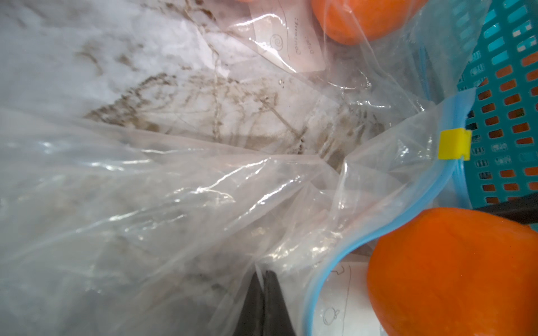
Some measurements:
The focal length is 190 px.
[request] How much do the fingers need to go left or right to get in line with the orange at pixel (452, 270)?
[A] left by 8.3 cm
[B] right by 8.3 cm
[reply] [B]
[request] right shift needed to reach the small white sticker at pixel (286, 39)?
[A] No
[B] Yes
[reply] [B]
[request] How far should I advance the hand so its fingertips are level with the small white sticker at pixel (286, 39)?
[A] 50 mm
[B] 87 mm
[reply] [B]
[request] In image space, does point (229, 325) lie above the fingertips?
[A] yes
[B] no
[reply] [B]
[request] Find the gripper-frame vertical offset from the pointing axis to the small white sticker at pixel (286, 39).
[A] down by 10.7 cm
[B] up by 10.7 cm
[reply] [B]
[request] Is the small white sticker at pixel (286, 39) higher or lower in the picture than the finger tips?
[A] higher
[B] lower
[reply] [A]
